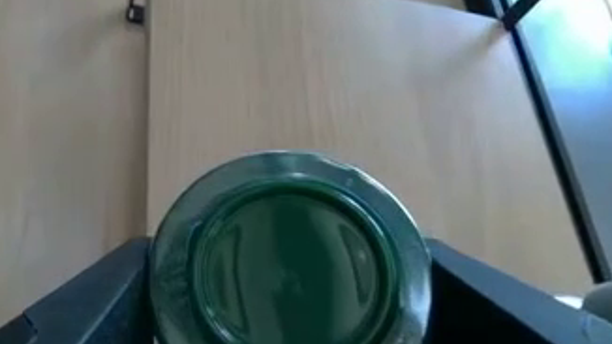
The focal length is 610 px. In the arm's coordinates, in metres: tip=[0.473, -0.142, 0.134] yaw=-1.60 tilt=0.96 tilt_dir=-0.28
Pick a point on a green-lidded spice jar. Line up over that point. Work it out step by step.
Green-lidded spice jar: pixel (290, 256)
Spot straight below the gripper: (287, 260)
Gap right in the picture ~ -0.008 m
Gap up in the picture ~ -0.007 m
Picture right, in the arm's axes = (cos(yaw), sin(yaw)) = (cos(-1.60), sin(-1.60)) = (-0.029, -1.000)
Picture up, in the arm's axes = (-sin(yaw), cos(yaw)) = (1.000, -0.029)
Move = gap right * picture right + gap up * picture up = -0.008 * (-0.029, -1.000) + (-0.007) * (1.000, -0.029) = (-0.007, 0.008) m
Target = tip + move = (0.473, -0.142) + (-0.007, 0.008) = (0.466, -0.134) m
Length of the move = sqrt((-0.007)**2 + 0.008**2) = 0.011 m
Already lined up (within 0.02 m)? 0.011 < 0.02, so yes
